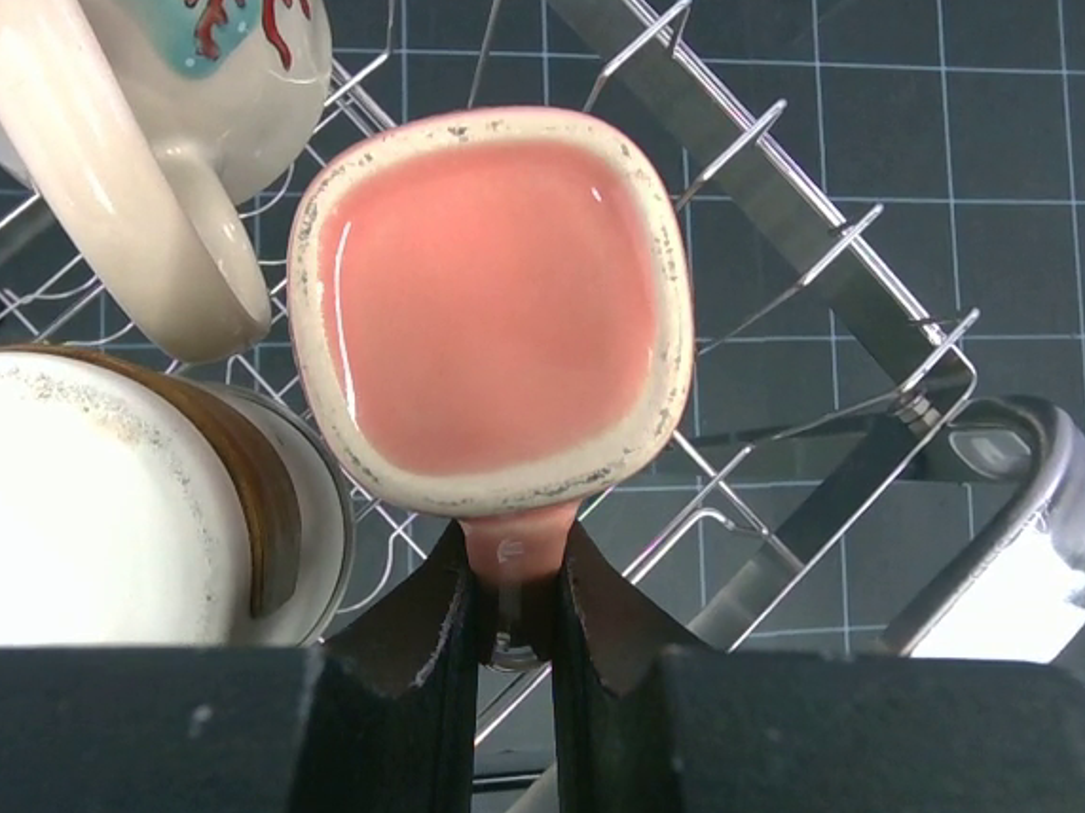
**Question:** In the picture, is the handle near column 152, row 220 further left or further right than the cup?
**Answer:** left

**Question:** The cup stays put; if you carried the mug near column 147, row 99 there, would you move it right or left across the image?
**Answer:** right

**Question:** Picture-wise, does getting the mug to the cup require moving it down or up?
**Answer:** down

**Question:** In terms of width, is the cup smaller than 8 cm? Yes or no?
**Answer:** Yes.

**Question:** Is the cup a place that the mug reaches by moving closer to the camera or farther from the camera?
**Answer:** closer

